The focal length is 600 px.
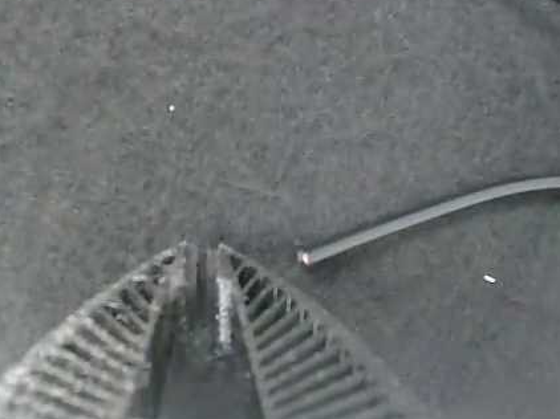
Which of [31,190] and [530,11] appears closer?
[31,190]

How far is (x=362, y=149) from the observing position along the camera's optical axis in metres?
0.14

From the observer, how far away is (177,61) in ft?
0.42

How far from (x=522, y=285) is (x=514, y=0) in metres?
0.07

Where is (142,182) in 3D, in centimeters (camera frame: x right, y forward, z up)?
(-2.9, 12.7, 0.6)

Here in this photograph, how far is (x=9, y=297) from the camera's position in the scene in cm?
12.2

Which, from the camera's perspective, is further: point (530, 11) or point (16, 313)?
point (530, 11)

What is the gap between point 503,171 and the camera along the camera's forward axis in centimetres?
14.2

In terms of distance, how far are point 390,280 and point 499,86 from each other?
51 millimetres

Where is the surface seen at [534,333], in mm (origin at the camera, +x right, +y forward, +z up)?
(58, 144, -28)

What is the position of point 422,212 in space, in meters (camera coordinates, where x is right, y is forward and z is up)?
(0.032, 0.137, -0.001)

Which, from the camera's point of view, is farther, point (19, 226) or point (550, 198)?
point (550, 198)

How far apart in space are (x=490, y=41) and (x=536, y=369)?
76 millimetres

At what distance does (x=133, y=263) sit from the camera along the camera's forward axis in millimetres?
126

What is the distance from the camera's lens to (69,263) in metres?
0.12

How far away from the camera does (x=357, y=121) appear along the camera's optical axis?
13.6 centimetres

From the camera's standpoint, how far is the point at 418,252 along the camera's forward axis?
138 millimetres

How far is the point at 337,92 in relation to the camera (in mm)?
135

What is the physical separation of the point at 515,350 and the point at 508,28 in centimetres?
7.4

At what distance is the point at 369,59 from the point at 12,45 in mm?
77

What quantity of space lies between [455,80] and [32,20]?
0.09 metres
